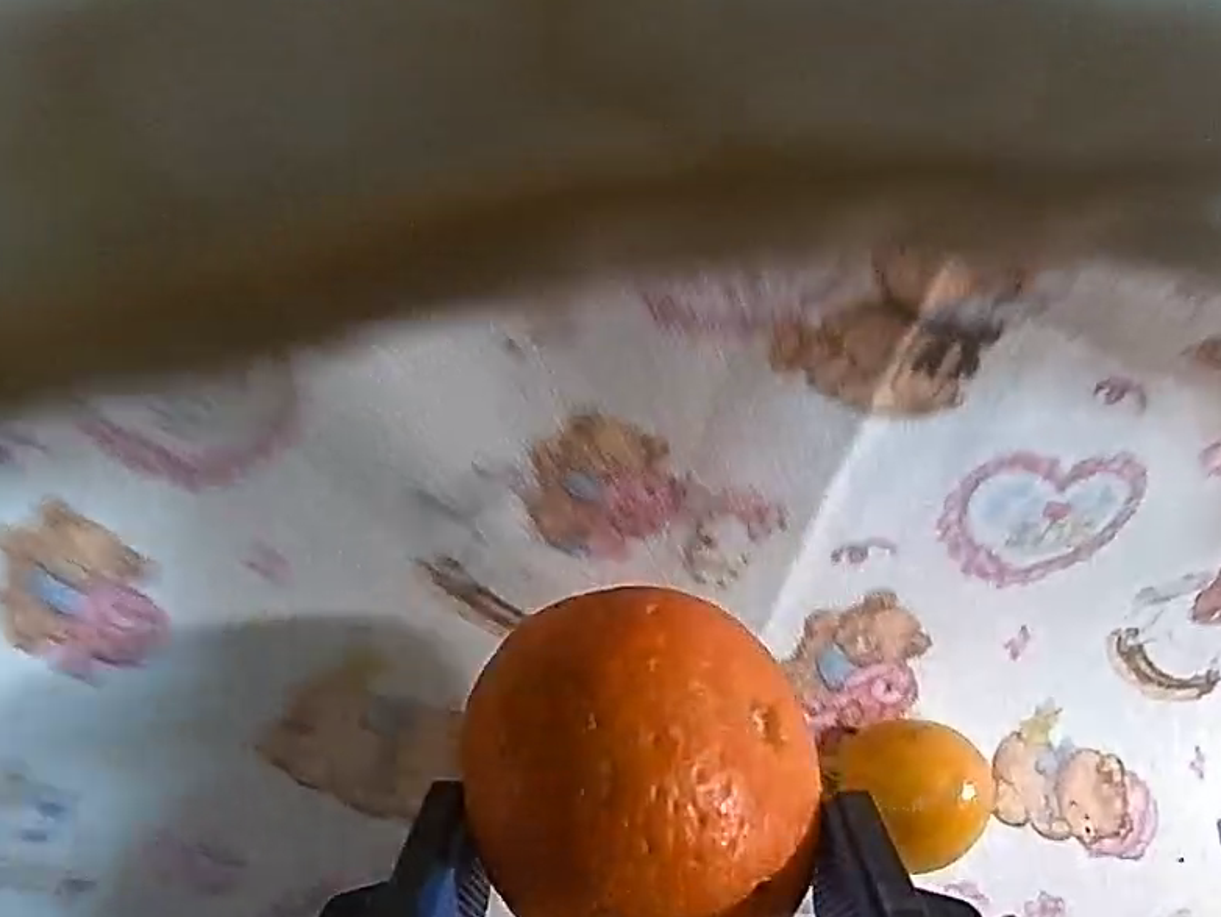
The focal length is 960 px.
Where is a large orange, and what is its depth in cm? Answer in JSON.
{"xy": [642, 764], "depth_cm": 10.0}
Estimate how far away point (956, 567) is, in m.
0.156
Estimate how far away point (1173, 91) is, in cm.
9.1
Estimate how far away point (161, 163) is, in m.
0.093
